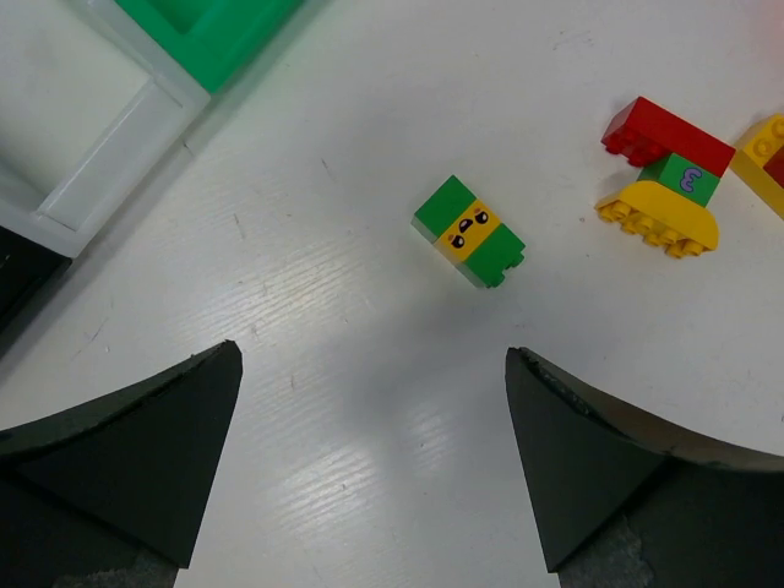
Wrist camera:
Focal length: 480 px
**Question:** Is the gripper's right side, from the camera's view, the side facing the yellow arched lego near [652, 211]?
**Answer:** yes

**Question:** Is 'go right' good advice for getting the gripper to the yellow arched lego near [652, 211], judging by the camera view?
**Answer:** yes

